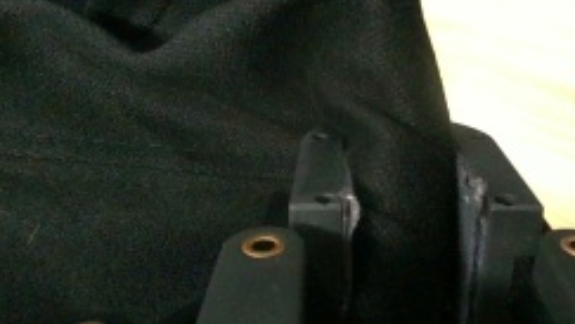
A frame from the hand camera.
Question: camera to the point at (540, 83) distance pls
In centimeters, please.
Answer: About 40.0 centimeters.

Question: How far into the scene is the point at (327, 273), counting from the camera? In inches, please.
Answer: About 3.2 inches.

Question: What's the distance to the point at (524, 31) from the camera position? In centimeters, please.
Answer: About 42.2 centimeters.

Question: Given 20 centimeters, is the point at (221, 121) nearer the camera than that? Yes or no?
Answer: Yes.

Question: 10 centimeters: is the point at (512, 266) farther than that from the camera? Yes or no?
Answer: No.

